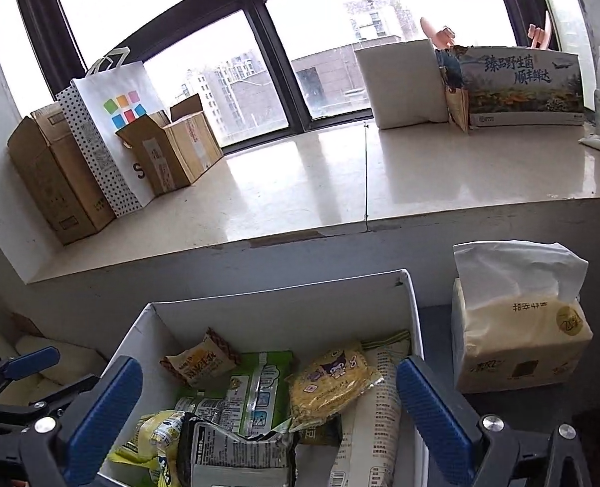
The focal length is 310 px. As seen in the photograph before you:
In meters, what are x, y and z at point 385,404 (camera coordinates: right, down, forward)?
(0.073, 0.128, 0.220)

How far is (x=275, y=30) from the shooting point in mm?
679

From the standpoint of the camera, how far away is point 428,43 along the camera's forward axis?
47.1cm

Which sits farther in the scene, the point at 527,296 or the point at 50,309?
the point at 50,309

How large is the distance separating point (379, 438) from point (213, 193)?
1.680 feet

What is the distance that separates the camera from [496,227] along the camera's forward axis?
0.921 feet

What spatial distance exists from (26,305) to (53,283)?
370 mm

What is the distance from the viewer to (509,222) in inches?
10.78

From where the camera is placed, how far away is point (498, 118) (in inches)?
18.18

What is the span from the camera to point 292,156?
2.042 feet

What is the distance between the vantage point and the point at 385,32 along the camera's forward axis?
2.111 ft

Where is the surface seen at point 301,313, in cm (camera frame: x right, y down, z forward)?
(0.2, 6.7, 29.0)

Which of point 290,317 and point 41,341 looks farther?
point 41,341

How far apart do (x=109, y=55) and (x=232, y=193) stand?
55.8 cm

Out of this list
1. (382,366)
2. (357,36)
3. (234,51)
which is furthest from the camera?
(234,51)

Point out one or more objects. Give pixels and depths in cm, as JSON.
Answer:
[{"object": "white open box", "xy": [261, 315], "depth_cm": 30.1}, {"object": "tissue pack", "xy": [516, 340], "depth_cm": 19.8}, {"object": "tan packet", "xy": [199, 363], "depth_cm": 31.4}, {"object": "yellow cartoon-printed packet", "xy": [331, 383], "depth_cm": 23.9}, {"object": "white block", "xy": [404, 83], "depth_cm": 53.7}]

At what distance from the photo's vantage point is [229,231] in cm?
40.1
